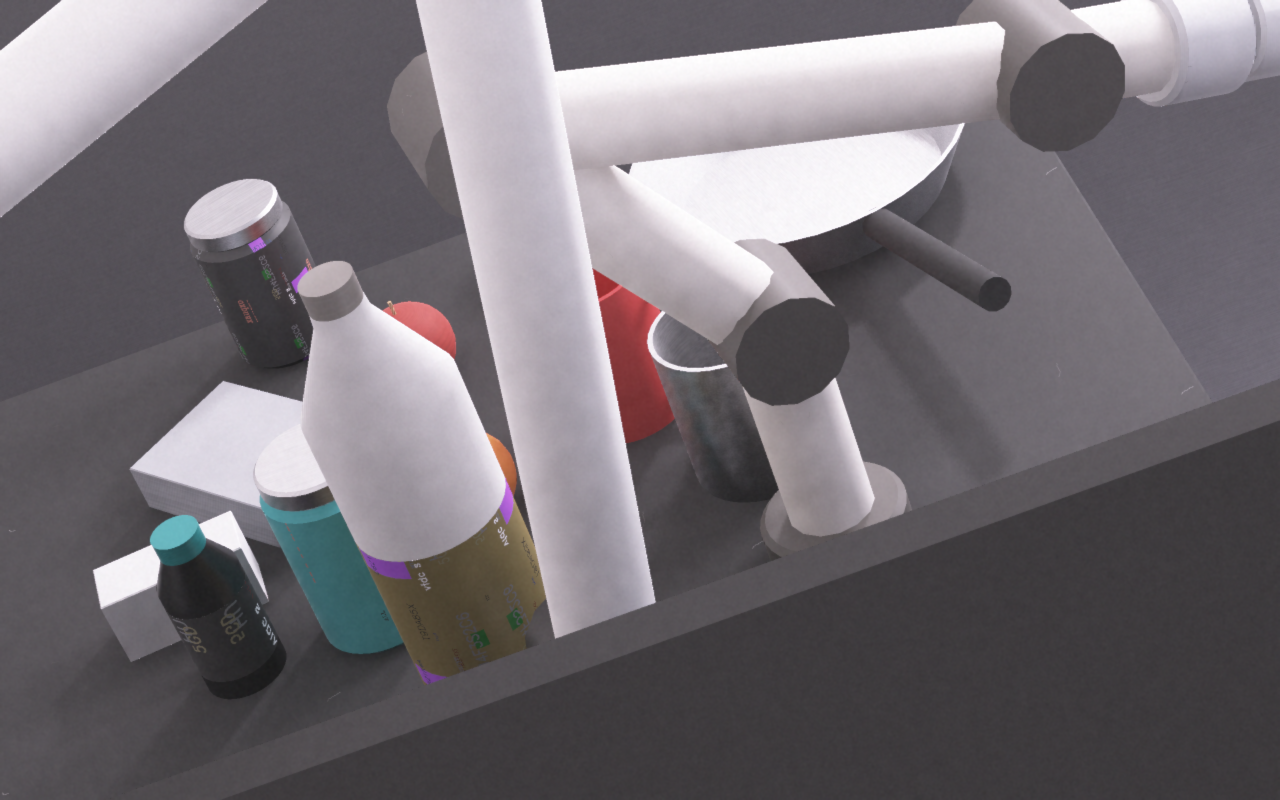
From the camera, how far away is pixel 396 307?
181.8cm

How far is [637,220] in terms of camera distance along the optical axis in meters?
1.390

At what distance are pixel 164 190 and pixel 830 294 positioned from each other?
246.5cm

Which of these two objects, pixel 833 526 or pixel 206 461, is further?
pixel 206 461

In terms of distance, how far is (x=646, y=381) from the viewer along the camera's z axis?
66.90 inches

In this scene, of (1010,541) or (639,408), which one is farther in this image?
(639,408)

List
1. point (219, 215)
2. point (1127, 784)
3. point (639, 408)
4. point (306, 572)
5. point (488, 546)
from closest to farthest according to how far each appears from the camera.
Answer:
1. point (1127, 784)
2. point (488, 546)
3. point (306, 572)
4. point (639, 408)
5. point (219, 215)

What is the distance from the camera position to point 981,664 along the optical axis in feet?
3.003

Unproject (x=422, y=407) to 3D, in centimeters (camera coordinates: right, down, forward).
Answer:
(-11.2, 0.4, 139.0)

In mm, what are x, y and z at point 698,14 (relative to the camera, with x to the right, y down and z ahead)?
(87, -572, 4012)

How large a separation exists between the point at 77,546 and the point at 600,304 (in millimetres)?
416

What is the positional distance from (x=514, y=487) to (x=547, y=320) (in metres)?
0.451

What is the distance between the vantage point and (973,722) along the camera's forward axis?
929 mm

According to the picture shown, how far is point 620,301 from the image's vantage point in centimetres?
166.5

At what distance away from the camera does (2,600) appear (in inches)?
70.52

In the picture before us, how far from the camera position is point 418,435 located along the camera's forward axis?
1.390 m

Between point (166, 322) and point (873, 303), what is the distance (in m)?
2.180
